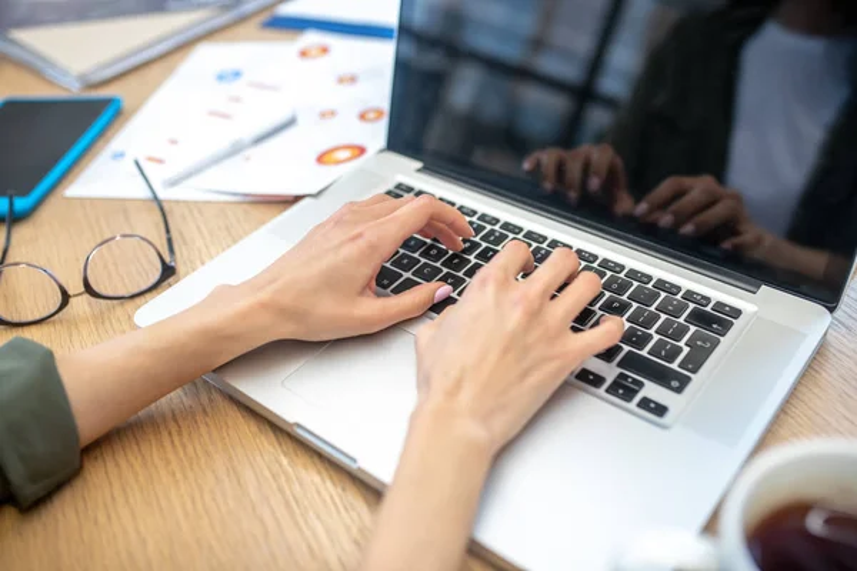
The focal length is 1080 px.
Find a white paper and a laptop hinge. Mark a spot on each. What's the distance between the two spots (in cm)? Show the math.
White paper: pixel (194, 119), depth ≈ 96.3 cm
Laptop hinge: pixel (602, 233), depth ≈ 75.7 cm
Offset across the image ≈ 35.0 cm
Depth offset = 96.3 - 75.7 = 20.6 cm
Distance = sqrt(offset across the image^2 + depth offset^2) = sqrt(35.0^2 + 20.6^2) = 40.6 cm
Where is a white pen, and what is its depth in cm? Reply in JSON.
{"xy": [229, 152], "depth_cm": 90.4}
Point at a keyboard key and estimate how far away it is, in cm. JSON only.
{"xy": [653, 371], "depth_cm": 65.0}
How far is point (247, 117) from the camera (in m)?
0.95
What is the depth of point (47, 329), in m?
0.74
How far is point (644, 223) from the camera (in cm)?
73.6
